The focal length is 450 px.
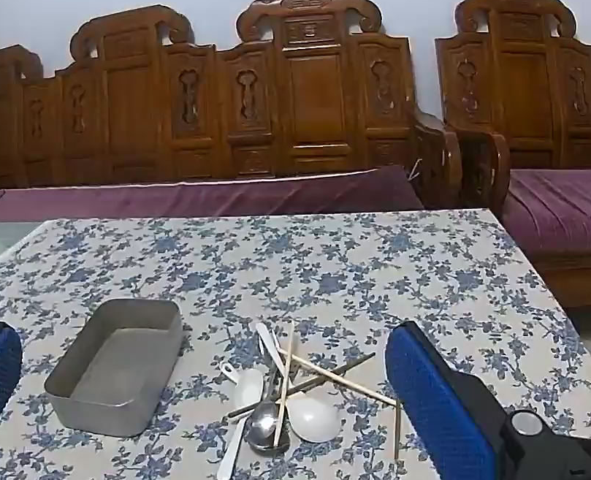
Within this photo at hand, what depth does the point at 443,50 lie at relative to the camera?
1.463 meters

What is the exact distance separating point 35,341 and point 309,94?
1240mm

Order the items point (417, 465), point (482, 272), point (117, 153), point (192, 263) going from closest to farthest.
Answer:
point (417, 465) → point (482, 272) → point (192, 263) → point (117, 153)

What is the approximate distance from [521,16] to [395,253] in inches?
47.75

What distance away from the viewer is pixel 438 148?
1.099 meters

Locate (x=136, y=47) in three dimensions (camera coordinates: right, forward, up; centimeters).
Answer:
(-58.9, 153.5, 74.2)

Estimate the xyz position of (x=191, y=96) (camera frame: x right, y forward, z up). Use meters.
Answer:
(-0.373, 1.570, 0.531)

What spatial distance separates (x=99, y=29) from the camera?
1521 millimetres

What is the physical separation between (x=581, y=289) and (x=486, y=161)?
43.5 centimetres

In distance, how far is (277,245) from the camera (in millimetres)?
861

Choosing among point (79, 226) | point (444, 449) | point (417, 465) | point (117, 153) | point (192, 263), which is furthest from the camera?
point (117, 153)

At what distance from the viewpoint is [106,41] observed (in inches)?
60.41

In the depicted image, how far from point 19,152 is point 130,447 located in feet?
5.640

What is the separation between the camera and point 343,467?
1.354 feet

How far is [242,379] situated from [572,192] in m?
1.218

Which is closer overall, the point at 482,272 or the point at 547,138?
the point at 482,272

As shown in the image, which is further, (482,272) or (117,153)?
(117,153)

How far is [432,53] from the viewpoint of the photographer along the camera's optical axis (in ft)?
4.926

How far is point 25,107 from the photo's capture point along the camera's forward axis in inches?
64.12

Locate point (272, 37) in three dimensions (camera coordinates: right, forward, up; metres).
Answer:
(-0.061, 1.503, 0.722)

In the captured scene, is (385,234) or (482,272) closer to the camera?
(482,272)

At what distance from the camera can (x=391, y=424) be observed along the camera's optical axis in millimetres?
462

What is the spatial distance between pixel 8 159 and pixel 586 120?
2423 millimetres
